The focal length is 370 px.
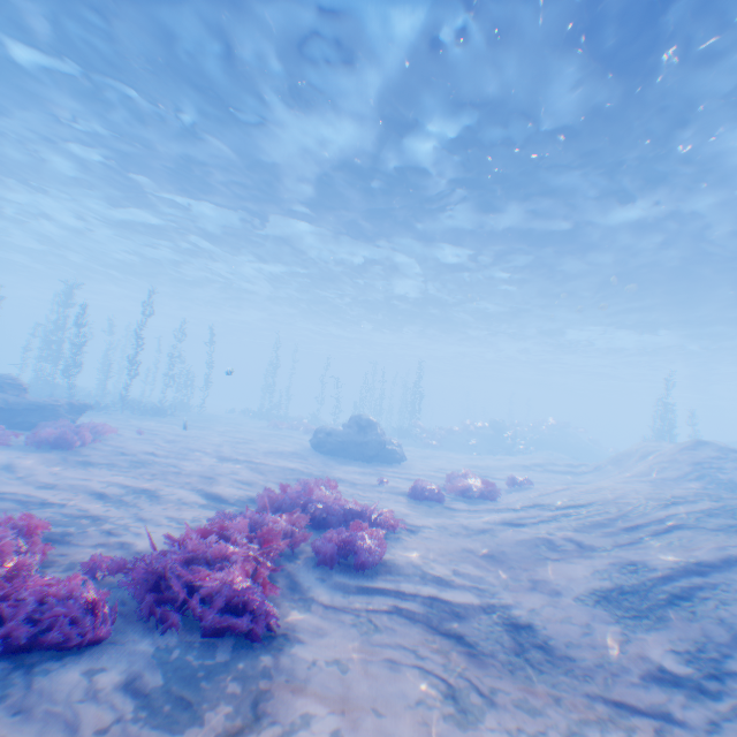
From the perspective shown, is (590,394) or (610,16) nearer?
(610,16)

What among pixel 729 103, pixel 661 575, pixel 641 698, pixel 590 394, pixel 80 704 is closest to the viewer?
pixel 80 704

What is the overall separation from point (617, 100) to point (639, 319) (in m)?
23.4

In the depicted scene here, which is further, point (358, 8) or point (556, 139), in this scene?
point (556, 139)

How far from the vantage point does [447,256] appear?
23.1m

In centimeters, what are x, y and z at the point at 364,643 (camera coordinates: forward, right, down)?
(409, -4, 305)

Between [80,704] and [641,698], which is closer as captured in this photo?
[80,704]

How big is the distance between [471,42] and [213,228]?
19.3 meters

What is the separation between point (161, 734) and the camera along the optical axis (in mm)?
2695

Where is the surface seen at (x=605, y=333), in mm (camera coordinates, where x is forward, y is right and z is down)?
(34219, 21975, -3261)

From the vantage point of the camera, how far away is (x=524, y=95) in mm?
11281

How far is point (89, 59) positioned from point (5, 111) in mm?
6936

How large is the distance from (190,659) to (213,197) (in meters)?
21.8

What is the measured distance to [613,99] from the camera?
36.1 feet

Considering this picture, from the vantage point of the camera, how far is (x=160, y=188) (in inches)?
793

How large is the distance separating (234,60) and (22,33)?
6940 mm

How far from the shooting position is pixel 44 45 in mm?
12109

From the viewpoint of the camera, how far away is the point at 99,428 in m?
13.7

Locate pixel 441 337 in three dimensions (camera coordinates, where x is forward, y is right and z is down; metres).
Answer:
(46.53, 9.23, -3.85)

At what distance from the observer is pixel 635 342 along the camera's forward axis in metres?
35.7

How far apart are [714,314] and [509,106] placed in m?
24.9

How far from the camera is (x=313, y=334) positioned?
5778 centimetres

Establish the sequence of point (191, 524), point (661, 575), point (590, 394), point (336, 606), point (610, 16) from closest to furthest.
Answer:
point (336, 606)
point (661, 575)
point (191, 524)
point (610, 16)
point (590, 394)
